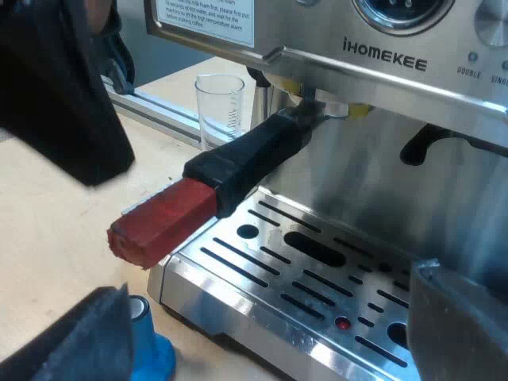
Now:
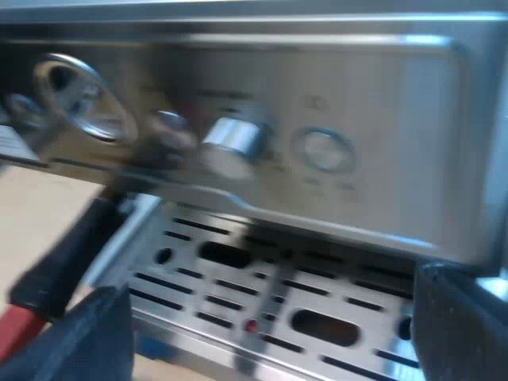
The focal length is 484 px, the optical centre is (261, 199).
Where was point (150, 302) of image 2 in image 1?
[229, 269]
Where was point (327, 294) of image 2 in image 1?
hidden
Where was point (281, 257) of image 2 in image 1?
[379, 269]
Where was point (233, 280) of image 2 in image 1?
[326, 276]
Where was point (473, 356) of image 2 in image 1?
on the gripper
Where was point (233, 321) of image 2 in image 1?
[325, 314]
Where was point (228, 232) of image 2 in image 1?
[320, 232]
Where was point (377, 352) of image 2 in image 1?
out of view
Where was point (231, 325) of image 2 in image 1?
[319, 317]
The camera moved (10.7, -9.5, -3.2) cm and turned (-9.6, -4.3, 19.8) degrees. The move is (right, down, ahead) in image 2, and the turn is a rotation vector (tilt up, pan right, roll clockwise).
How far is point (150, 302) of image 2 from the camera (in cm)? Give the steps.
In image 1: (229, 269)
Lens distortion: small
Corrected for the turn = (229, 269) rotated by (9.6, 4.3, -19.8) degrees = (276, 189)
Shift in x = 276 - 150 = 126 px
Pixels from centre = 276 - 261 = 15 px
Depth = (focal length * move right - pixels from centre * move ahead) / shift = (484 * 10.7 - 15 * (-3.2)) / 126 = (5178.8 - (-48)) / 126 = 5226.8 / 126 = 41.5 cm
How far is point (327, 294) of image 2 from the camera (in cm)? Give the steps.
In image 1: hidden, so can't triangulate
Estimated depth ~ 37.4 cm
